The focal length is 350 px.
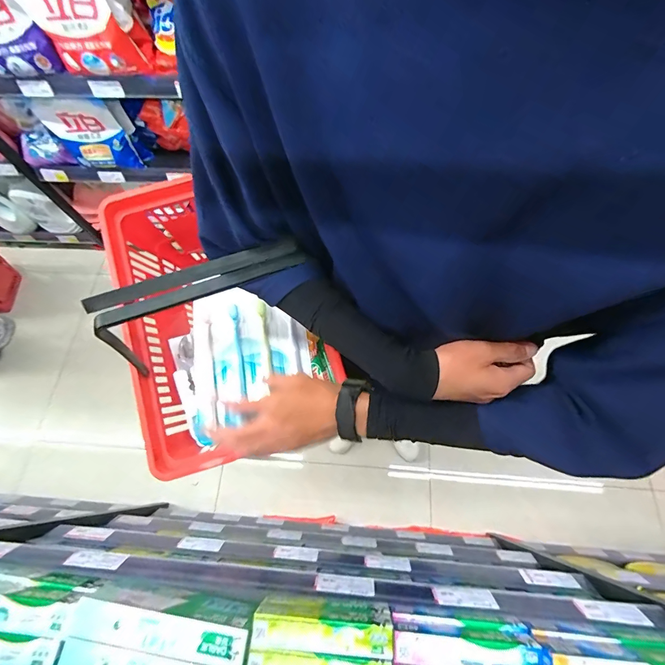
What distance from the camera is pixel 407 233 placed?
257mm

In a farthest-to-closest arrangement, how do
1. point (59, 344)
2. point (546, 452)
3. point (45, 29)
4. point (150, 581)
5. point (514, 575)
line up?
point (59, 344) → point (45, 29) → point (514, 575) → point (150, 581) → point (546, 452)

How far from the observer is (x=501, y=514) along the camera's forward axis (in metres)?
1.359

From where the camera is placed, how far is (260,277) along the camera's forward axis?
38.7 cm

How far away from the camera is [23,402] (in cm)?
154.9

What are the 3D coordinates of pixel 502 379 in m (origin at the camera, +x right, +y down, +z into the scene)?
(0.163, 0.045, 0.335)

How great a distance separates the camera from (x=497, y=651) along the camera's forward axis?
1.461 ft

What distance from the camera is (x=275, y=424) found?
38.3cm

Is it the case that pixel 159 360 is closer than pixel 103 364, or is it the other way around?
pixel 159 360

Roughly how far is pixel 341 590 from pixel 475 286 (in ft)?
1.717

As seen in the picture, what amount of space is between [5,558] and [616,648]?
90.5cm

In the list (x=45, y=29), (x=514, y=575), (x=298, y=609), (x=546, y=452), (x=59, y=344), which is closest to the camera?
(x=546, y=452)

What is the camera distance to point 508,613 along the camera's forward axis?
0.524 m

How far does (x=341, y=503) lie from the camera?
5.496ft

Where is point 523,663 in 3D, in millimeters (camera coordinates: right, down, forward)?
(240, 417, 440)

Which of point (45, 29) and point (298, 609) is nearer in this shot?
point (298, 609)

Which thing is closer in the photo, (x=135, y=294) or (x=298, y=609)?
(x=135, y=294)

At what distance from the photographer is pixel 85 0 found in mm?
816

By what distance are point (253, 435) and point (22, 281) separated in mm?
1845

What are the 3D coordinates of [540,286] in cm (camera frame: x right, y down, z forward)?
(14.7, -3.2, 24.6)

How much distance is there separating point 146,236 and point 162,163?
0.885m

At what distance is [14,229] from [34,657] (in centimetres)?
179.6

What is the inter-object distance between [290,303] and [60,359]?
5.690 feet
